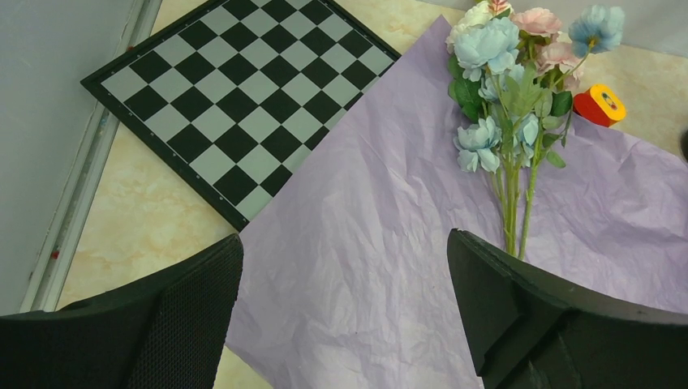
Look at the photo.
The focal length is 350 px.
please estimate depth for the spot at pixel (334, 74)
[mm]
around 451 mm
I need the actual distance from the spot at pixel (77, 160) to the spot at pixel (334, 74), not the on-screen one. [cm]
around 31.8 cm
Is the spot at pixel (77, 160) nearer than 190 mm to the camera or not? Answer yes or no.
no
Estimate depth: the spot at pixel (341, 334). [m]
around 0.359 m
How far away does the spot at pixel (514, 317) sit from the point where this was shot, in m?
around 0.091 m
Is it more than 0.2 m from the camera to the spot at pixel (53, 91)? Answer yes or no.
yes
